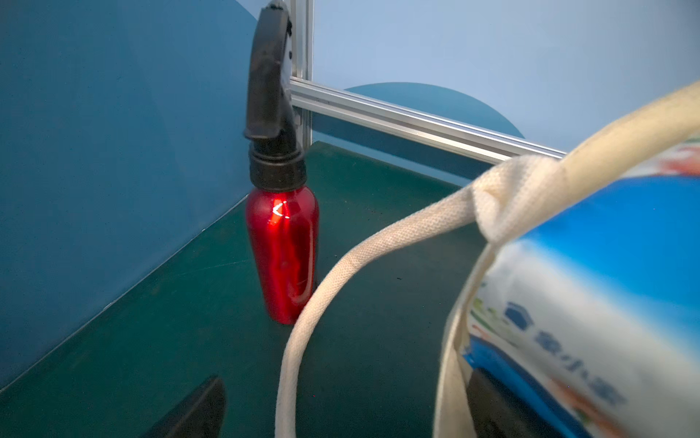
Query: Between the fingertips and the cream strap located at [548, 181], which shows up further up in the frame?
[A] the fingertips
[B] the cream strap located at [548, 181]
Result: [B]
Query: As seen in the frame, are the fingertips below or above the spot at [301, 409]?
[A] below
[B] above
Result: [B]
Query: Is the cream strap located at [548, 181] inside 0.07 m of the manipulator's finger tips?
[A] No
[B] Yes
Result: [A]
